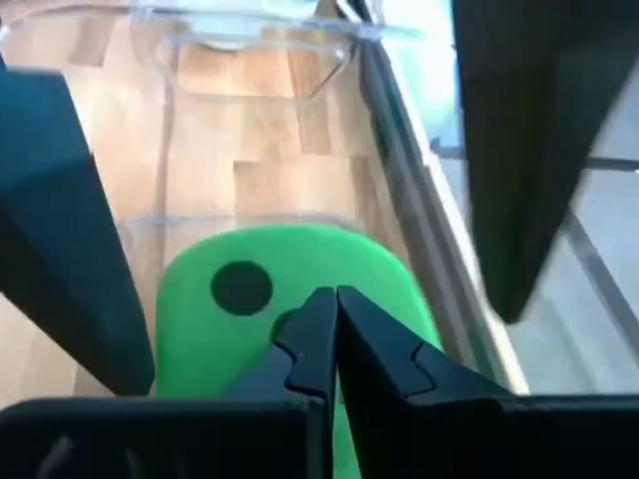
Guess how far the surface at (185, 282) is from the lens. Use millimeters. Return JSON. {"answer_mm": 117}
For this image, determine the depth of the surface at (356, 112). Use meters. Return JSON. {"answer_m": 0.314}
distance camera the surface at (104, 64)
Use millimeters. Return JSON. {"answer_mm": 290}
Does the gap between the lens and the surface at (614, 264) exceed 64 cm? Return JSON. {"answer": true}
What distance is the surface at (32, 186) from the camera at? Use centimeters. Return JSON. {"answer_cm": 7.4}
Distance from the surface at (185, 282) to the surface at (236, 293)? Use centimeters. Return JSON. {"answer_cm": 1.4}
